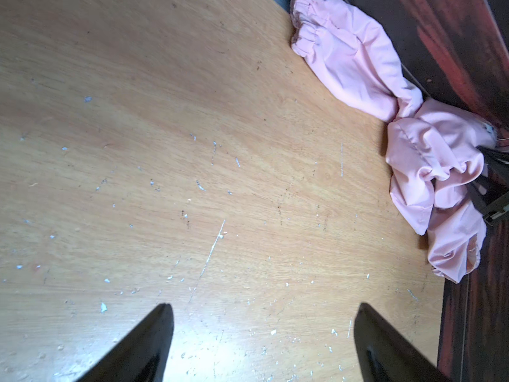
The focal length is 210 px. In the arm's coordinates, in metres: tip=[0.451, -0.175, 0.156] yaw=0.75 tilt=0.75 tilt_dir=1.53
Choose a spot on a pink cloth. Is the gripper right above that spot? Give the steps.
Pink cloth: at (344, 44)
Going straight down, the gripper lands at: (178, 254)
Offset right in the picture ≈ 0.212 m
Offset up in the picture ≈ 0.260 m
Picture right, in the arm's axes = (cos(yaw), sin(yaw)) = (cos(0.75), sin(0.75)) = (0.732, 0.682)
Picture up, in the arm's axes = (-sin(yaw), cos(yaw)) = (-0.682, 0.732)
Move = offset right · picture right + offset up · picture up = 0.212 · (0.732, 0.682) + 0.260 · (-0.682, 0.732) = (-0.022, 0.335) m
New position = tip + move = (0.451, -0.175) + (-0.022, 0.335) = (0.429, 0.160) m
Distance to move = √((-0.022)² + 0.335²) = 0.336 m
Lined up (within 0.02 m)? 0.336 ≥ 0.02, so no
